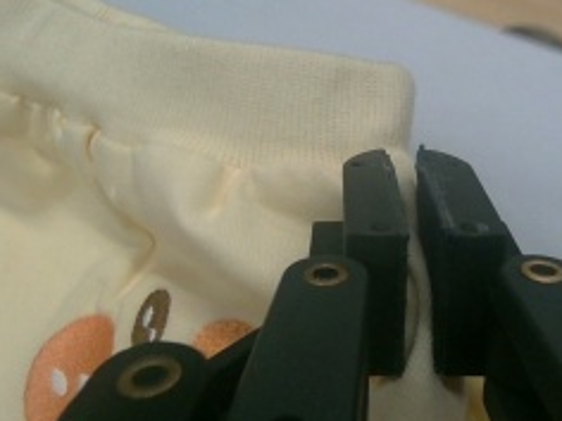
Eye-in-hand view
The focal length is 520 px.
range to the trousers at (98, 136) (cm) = 14
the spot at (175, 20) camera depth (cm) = 29
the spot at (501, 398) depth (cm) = 7
